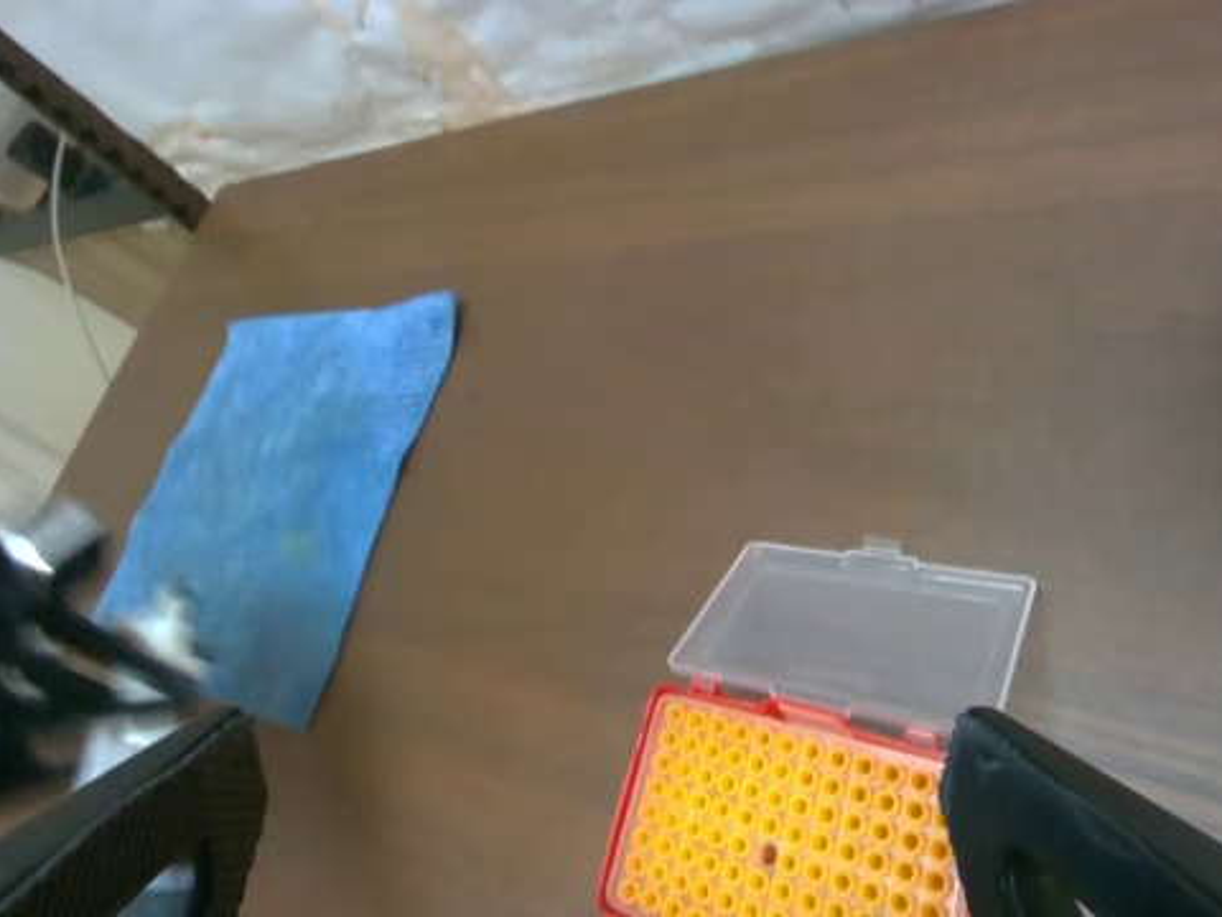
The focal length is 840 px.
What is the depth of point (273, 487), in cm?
62.0
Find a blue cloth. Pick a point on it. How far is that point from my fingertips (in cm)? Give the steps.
Where the fingertips would meet: pixel (603, 760), depth ≈ 9.7 cm
Blue cloth: pixel (263, 510), depth ≈ 61.3 cm
Forward = object depth - fingertip depth = 61.3 - 9.7 = 51.6 cm
Right of the fingertips ≈ -24.8 cm
Down from the fingertips ≈ -0.1 cm
Straight-line distance = sqrt(forward^2 + right^2 + down^2) = sqrt(51.6^2 + (-24.8)^2 + (-0.1)^2) = 57.3 cm
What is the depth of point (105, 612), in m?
0.67
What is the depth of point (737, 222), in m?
0.49
